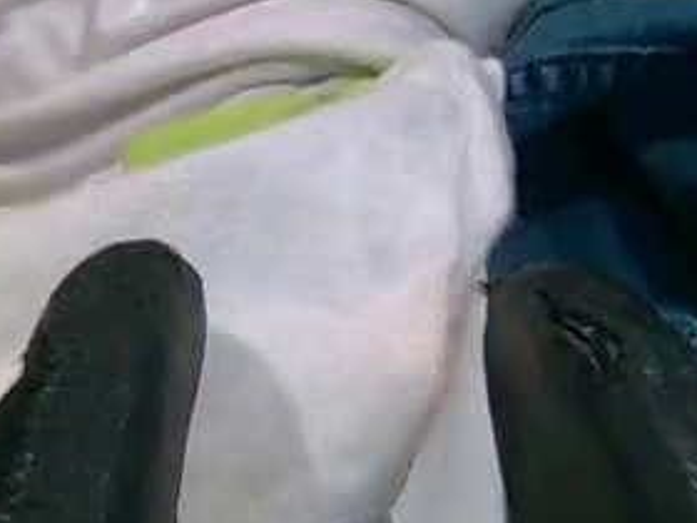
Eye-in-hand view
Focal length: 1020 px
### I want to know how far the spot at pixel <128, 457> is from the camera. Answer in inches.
2.7in

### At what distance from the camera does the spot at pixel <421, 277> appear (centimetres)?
13.4cm

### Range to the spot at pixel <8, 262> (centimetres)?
14.5cm

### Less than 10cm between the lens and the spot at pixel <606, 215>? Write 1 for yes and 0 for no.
0

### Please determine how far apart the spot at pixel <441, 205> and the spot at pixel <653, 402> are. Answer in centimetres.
7.6cm

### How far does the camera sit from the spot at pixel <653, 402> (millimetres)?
75mm

